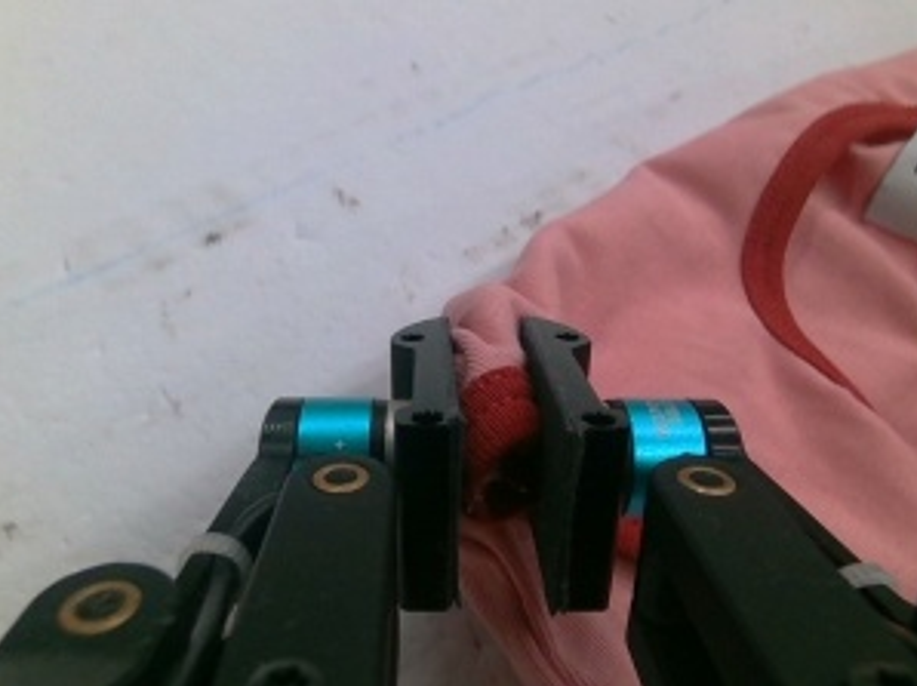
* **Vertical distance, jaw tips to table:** 1.9 cm.
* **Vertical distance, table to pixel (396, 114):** 0.0 cm.
